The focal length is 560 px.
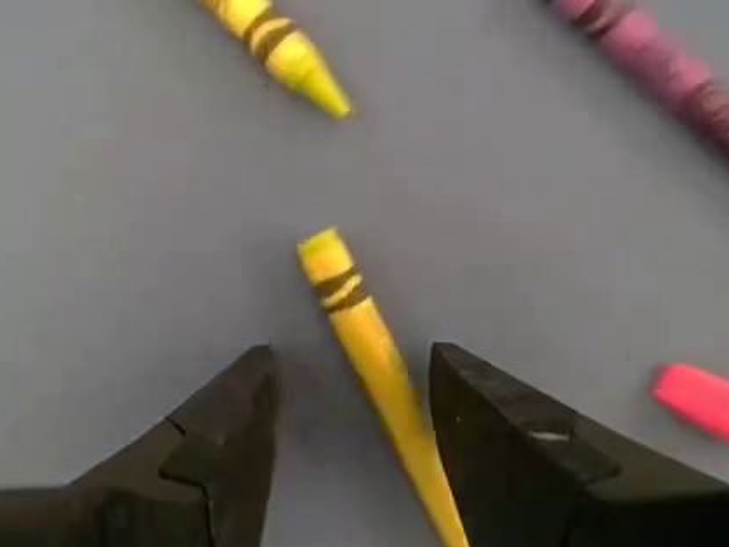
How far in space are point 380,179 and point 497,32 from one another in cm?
4.2

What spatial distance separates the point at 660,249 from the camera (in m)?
0.135

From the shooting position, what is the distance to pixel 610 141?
0.438 feet

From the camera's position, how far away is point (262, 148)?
11.7 cm

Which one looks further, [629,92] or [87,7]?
[629,92]

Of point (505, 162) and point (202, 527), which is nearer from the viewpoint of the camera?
point (202, 527)

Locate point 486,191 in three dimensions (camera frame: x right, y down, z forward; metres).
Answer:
(0.026, -0.018, 0.127)

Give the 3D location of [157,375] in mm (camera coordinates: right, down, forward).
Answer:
(-43, 21, 111)

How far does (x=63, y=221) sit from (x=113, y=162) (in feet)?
0.052

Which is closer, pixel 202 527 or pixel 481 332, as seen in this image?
pixel 202 527

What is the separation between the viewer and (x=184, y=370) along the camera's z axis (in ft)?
0.368

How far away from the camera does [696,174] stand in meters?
0.137

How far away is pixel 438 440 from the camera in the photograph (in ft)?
0.337

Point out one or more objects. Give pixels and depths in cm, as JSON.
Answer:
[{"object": "yellow crayon", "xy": [370, 344], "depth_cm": 11.3}]

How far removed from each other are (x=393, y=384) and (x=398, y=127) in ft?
0.178

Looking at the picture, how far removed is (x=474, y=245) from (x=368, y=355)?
0.112 ft

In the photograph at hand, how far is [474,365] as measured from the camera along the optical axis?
3.79 inches

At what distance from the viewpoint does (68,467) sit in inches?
4.20
